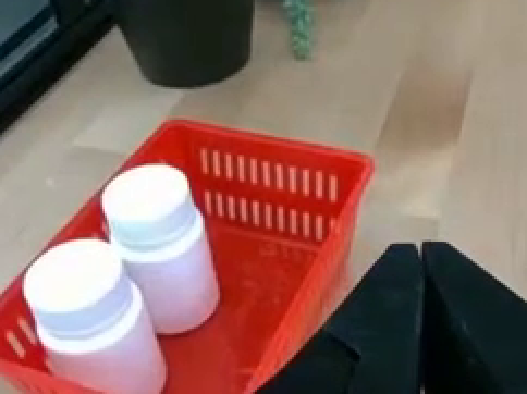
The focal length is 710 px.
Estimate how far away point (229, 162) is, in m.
0.353
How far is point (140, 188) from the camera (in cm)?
29.3
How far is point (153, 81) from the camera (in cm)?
49.1
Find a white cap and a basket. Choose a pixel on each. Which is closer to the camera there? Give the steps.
White cap: pixel (77, 286), depth ≈ 25.2 cm
Basket: pixel (275, 188), depth ≈ 34.9 cm
Depths: 25.2 < 34.9
Closer to the camera: white cap
